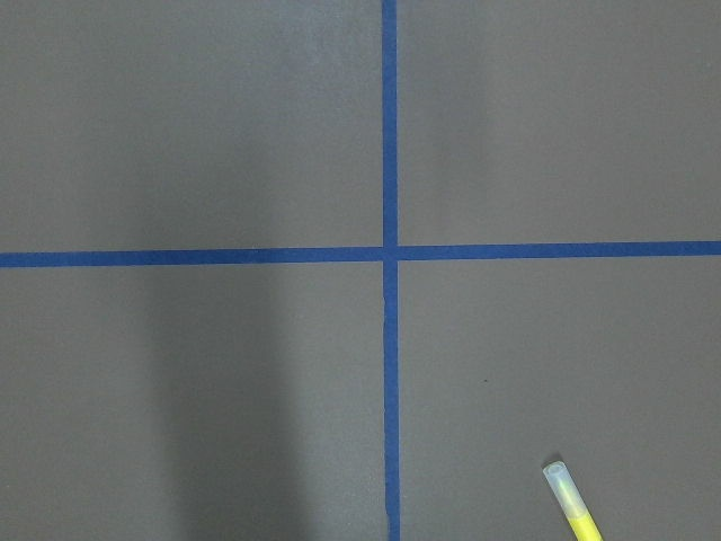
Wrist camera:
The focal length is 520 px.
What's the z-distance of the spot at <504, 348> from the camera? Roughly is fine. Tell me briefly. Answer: Looks like 36 cm.
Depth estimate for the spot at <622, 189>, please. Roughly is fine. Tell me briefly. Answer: Around 36 cm.
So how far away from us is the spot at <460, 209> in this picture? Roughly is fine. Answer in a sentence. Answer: It's roughly 35 cm from the lens.
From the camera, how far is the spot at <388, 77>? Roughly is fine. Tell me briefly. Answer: 35 cm.
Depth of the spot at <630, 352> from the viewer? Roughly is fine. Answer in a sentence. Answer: I'd estimate 36 cm.
